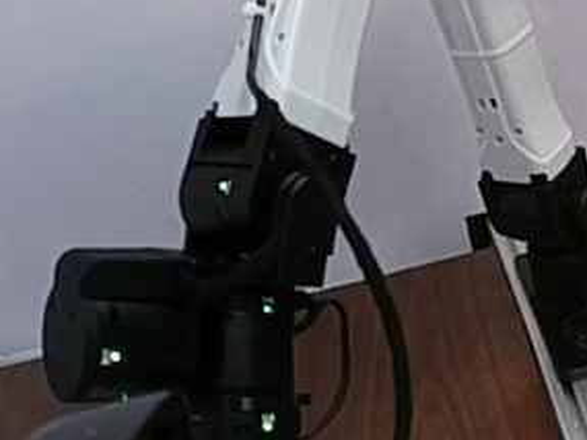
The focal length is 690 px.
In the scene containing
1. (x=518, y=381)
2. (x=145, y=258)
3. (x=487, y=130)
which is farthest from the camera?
(x=518, y=381)

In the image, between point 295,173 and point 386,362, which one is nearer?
point 295,173

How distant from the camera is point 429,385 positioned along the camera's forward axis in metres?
0.558

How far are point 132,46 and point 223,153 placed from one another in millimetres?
452

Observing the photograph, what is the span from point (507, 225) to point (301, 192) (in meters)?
0.264

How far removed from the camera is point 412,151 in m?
0.758

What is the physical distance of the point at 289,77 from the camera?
327mm

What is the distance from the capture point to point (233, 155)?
332 mm

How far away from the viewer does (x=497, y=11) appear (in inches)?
16.74

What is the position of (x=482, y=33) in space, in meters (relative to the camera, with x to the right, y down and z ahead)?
(0.124, -0.123, 0.433)

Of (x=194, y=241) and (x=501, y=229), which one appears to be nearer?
(x=194, y=241)

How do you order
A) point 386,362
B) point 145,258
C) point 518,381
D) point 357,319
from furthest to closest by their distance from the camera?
point 357,319 → point 386,362 → point 518,381 → point 145,258

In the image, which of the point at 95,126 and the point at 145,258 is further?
the point at 95,126

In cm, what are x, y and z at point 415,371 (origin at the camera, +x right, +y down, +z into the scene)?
(10.6, 13.0, 58.3)

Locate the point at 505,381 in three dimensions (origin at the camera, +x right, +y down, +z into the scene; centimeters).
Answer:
(17.0, 12.7, 52.5)

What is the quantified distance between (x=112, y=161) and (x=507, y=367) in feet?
1.648

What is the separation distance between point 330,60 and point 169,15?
43.6 centimetres

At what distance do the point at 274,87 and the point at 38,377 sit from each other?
0.616 metres

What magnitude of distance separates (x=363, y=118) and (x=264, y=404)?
18.73 inches

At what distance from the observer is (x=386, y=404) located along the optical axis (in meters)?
0.555

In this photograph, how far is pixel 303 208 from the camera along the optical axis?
31.8 cm

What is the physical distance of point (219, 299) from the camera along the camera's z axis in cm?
32.0

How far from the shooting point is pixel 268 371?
0.325 meters
